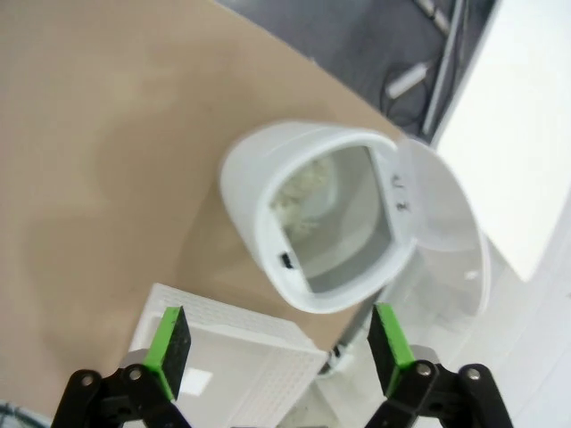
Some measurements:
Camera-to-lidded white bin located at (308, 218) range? Close to 35cm.
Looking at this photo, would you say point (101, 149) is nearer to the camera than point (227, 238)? yes
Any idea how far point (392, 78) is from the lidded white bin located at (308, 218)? About 126cm.
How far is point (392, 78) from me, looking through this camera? About 133cm.
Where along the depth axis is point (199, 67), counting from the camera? The camera is 27cm from point (199, 67).
